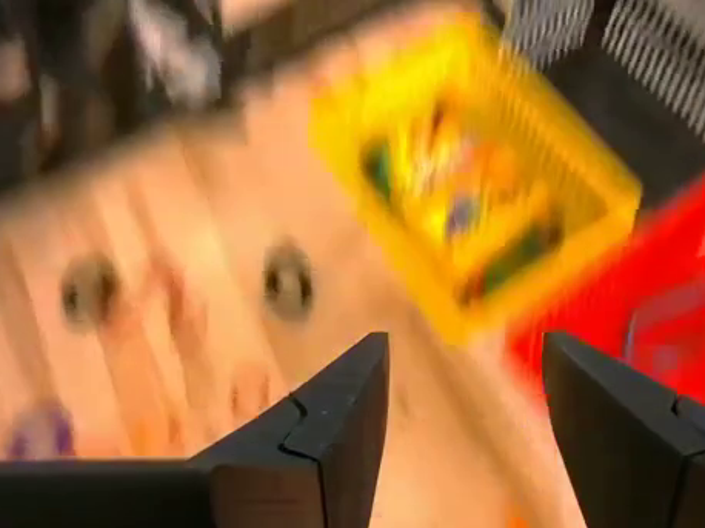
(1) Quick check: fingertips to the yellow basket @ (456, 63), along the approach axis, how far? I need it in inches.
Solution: 9.1 in
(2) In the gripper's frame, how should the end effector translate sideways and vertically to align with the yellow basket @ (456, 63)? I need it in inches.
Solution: Right: 0.2 in; up: 2.7 in
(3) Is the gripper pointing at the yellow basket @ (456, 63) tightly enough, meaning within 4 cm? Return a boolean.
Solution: False
